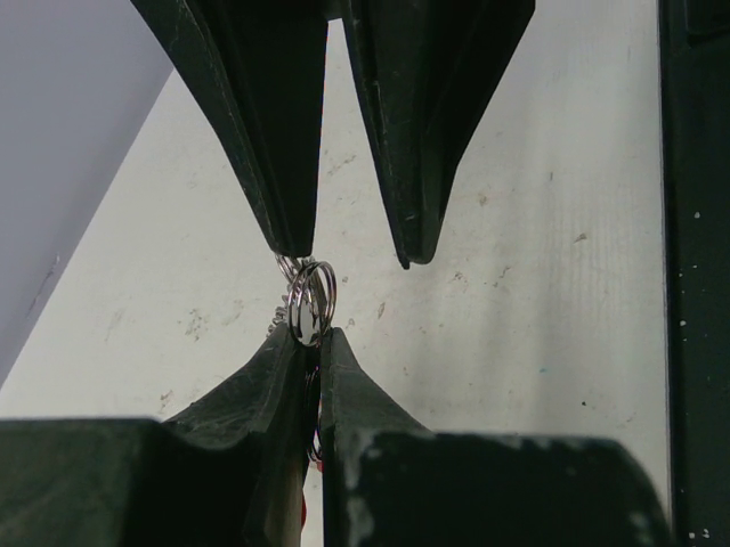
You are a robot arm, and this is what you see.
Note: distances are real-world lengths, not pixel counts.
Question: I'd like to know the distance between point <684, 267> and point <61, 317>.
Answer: ~0.63 metres.

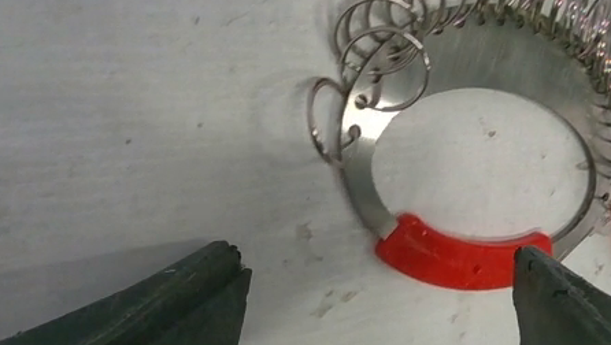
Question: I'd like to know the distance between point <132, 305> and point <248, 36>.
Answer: ~0.07 metres.

